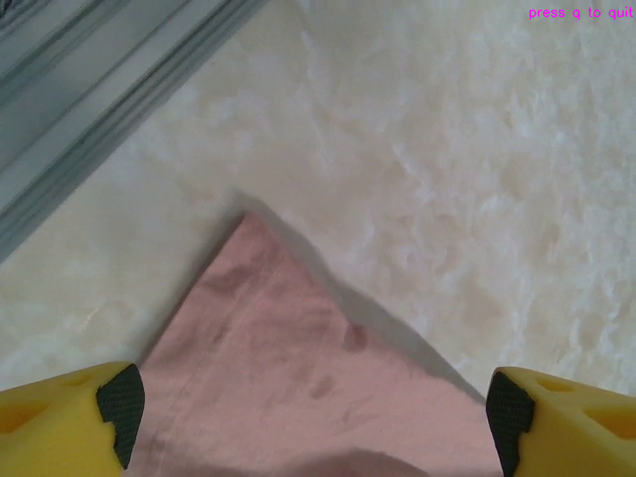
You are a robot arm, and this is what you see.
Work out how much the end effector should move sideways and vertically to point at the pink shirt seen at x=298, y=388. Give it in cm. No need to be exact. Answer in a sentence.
For a straight-on approach to the pink shirt seen at x=298, y=388, shift the end effector 1 cm to the left and 8 cm down.

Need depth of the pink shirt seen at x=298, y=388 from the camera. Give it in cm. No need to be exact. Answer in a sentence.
In this image, the depth of the pink shirt seen at x=298, y=388 is roughly 20 cm.

